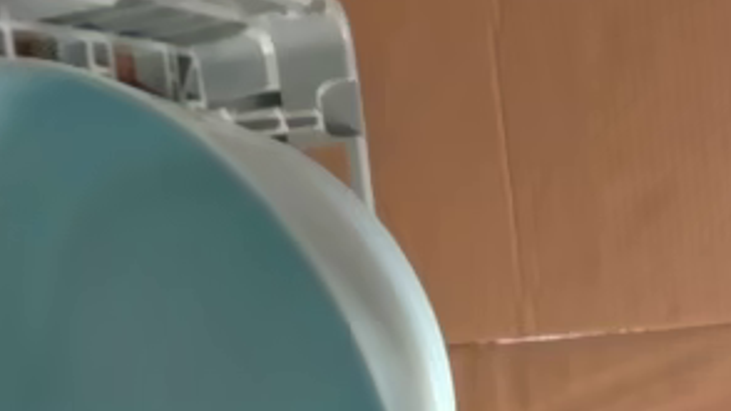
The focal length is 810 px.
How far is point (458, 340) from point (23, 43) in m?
0.332

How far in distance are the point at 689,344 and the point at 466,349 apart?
14.3 cm

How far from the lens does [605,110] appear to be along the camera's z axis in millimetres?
493

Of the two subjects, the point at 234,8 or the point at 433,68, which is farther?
the point at 433,68

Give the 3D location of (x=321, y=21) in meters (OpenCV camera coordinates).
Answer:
(-0.021, -0.093, 0.411)

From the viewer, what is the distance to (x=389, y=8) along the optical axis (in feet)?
1.703

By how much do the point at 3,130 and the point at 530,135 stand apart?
407 millimetres

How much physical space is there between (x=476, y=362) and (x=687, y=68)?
0.230 metres

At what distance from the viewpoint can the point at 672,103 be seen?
482 millimetres

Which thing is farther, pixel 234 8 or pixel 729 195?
pixel 729 195

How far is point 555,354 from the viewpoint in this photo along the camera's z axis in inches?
20.45

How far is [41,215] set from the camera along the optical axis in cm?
15.4

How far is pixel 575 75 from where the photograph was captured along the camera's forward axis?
49.5cm

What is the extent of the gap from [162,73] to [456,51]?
0.196 metres

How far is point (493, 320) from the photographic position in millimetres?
527

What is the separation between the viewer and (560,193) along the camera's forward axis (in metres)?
0.506

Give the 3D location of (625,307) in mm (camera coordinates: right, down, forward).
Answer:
(166, 65, 504)

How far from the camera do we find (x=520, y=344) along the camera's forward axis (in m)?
0.525

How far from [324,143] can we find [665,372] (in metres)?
0.264

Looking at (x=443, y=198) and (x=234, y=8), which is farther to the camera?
(x=443, y=198)

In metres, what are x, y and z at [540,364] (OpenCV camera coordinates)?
(0.116, 0.104, 0.523)
